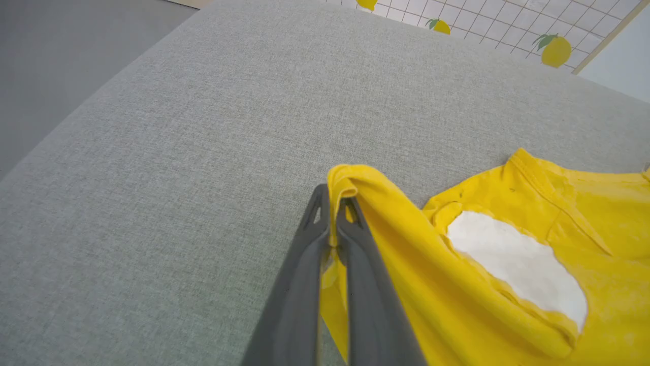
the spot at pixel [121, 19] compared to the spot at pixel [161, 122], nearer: The spot at pixel [161, 122]
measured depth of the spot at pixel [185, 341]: 13 cm
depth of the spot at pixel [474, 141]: 21 cm
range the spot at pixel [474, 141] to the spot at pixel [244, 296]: 21 cm
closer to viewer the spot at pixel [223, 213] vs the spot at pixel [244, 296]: The spot at pixel [244, 296]
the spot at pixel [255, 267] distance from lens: 15 cm
